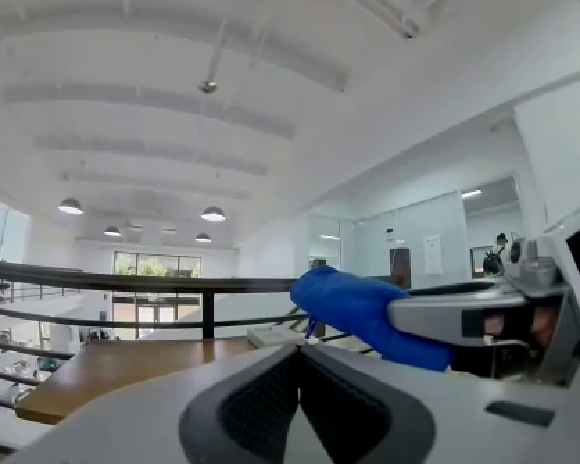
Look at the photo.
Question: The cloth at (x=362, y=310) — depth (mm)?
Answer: 159 millimetres.

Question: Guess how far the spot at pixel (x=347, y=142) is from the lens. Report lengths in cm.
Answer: 251.4 centimetres.

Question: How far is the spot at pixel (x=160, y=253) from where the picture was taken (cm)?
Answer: 512.0 centimetres.

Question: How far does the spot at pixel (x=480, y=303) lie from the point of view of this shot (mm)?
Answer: 99 millimetres.

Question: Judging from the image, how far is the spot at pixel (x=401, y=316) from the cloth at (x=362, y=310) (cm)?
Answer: 3.1 centimetres.

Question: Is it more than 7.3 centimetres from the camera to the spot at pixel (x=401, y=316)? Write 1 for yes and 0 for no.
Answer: 1

